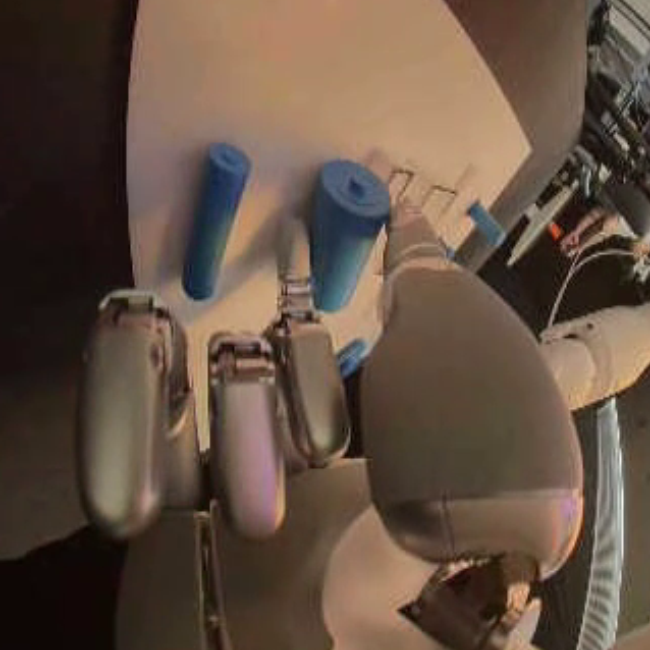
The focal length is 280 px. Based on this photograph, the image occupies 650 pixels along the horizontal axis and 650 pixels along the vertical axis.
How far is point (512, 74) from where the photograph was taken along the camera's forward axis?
0.132 metres

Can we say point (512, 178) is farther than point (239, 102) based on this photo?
Yes

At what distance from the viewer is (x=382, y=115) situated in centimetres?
10.9

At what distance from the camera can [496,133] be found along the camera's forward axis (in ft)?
0.584

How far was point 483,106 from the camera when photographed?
144 mm

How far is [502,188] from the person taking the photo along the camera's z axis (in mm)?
287

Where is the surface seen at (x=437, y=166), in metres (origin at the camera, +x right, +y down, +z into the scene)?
(0.076, -0.087, 0.165)

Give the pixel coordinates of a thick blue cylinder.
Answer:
(347,233)

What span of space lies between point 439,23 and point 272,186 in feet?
0.311

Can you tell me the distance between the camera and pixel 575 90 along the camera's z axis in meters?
0.210

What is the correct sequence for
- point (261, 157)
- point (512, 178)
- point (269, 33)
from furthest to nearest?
point (512, 178) > point (261, 157) > point (269, 33)

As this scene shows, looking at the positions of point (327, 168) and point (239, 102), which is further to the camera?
point (327, 168)

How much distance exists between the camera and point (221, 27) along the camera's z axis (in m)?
0.054

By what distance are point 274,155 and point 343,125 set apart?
0.032 metres

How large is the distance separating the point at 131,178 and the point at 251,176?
4.4cm

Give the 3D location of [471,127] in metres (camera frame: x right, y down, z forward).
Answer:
(0.101, -0.110, 0.153)

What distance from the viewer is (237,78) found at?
0.222 ft

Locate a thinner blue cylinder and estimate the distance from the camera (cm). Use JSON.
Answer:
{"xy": [214, 217], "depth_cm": 8.2}

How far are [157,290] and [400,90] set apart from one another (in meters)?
0.129
